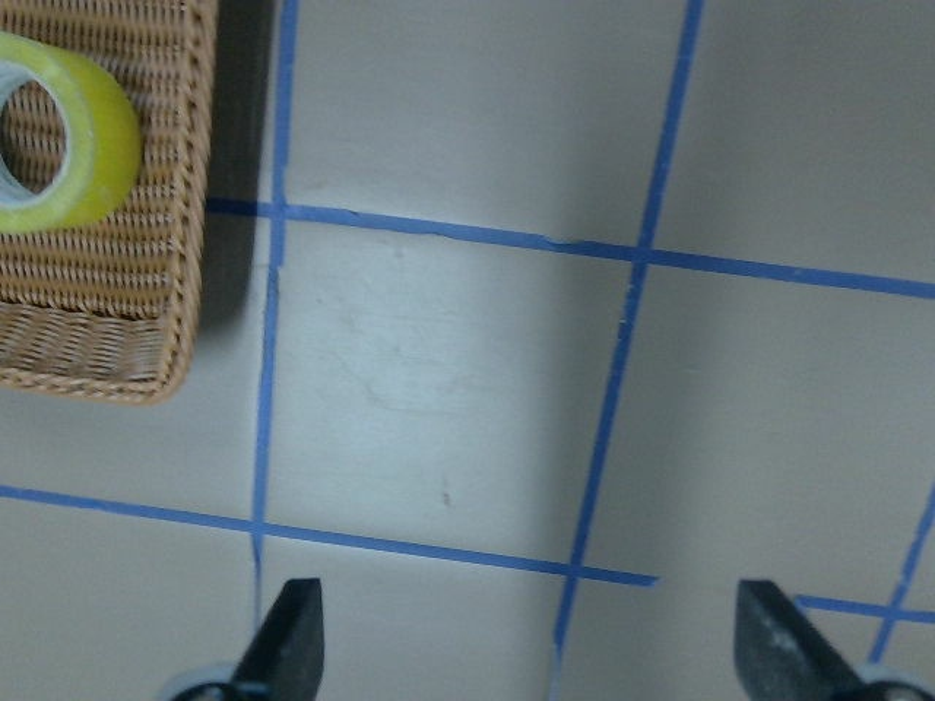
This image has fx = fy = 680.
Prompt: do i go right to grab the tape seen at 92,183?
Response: no

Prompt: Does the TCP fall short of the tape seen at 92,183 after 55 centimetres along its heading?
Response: no

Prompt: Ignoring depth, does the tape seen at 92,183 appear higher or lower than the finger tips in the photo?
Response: higher

